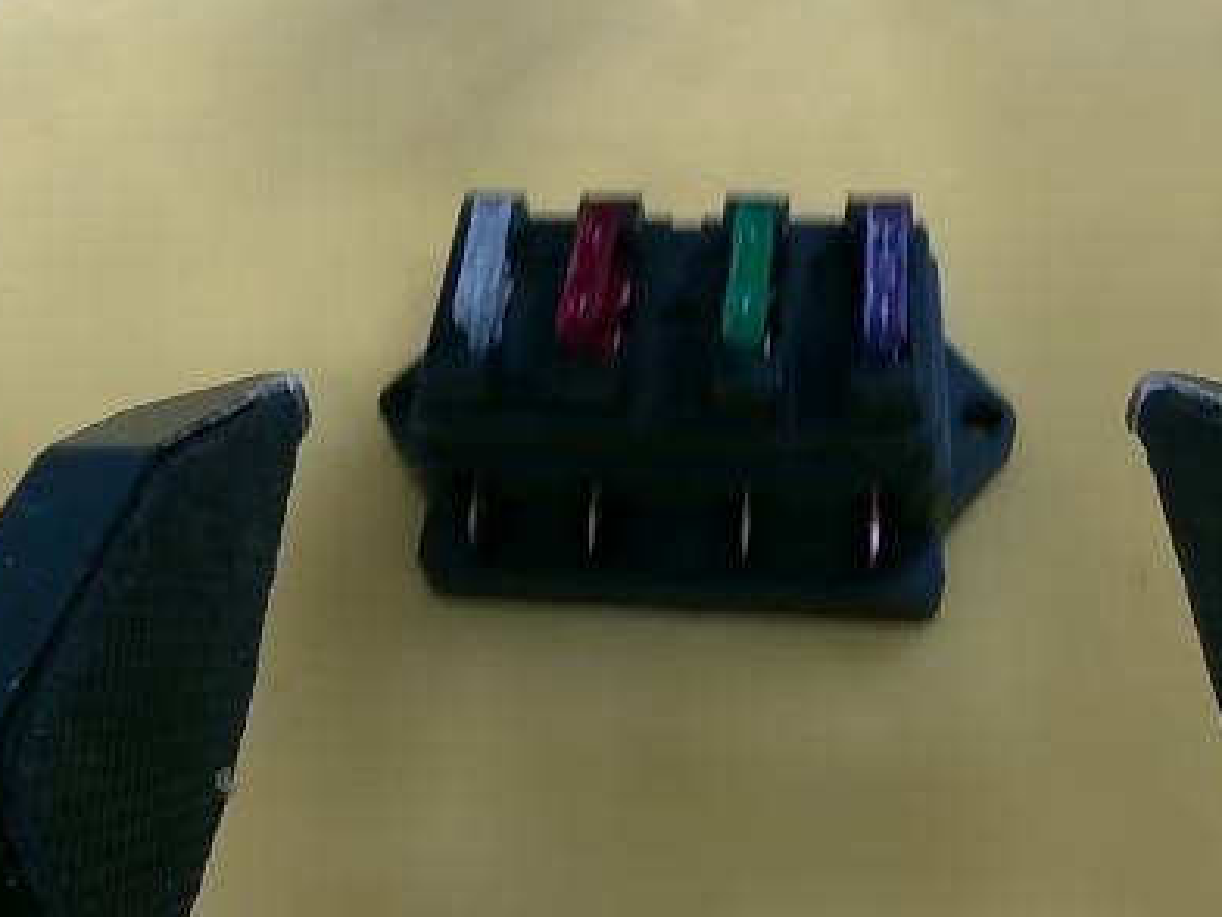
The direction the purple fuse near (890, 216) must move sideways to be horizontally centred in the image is left.
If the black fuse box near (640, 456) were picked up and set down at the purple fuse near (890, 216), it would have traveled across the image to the right.
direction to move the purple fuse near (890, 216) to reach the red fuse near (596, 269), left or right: left
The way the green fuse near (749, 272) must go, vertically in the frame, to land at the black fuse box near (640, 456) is down.
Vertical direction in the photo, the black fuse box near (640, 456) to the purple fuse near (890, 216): up.
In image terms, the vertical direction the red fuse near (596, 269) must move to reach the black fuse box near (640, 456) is down.
